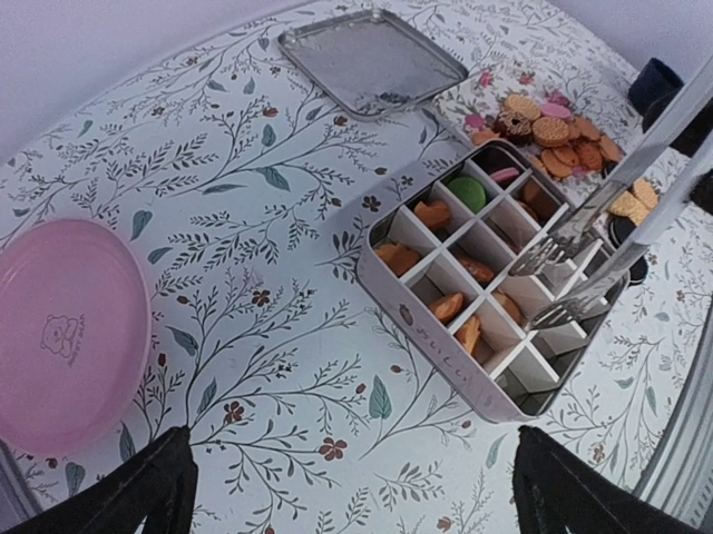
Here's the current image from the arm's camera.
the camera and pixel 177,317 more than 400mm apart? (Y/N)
N
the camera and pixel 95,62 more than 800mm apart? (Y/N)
N
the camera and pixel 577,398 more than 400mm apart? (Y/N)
N
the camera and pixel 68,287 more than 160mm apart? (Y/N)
Y
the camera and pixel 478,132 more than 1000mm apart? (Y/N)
N
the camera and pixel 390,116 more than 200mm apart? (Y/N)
Y
